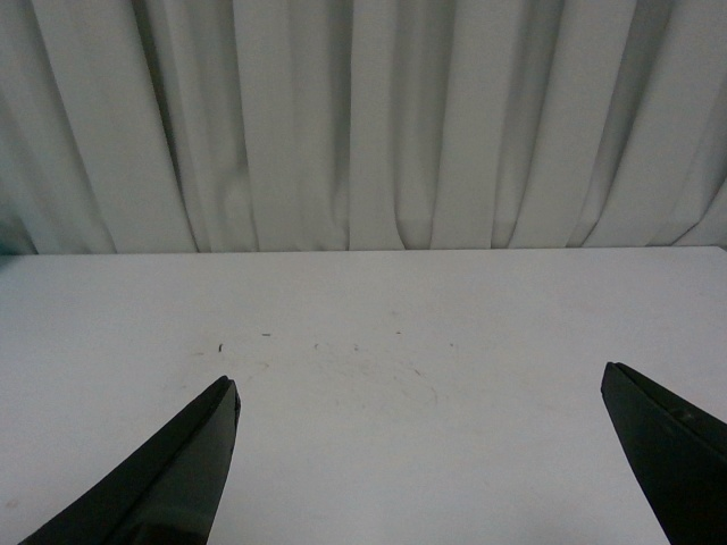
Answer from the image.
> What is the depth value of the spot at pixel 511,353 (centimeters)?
50.9
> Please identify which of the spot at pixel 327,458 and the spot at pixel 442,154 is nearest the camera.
spot at pixel 327,458
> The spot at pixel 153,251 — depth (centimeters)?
66.2
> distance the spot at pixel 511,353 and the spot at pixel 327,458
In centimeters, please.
24.0
